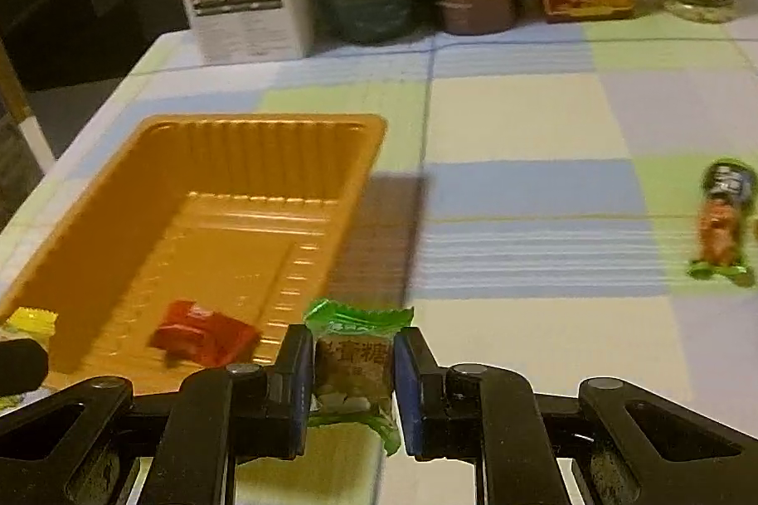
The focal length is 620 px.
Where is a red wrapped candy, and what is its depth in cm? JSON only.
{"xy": [201, 333], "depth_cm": 36.3}
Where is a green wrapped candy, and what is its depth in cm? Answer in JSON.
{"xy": [355, 358], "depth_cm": 12.9}
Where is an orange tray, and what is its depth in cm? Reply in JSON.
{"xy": [222, 134], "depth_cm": 48.9}
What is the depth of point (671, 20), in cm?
62.6
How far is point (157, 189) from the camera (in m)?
0.495
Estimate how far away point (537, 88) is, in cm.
56.2
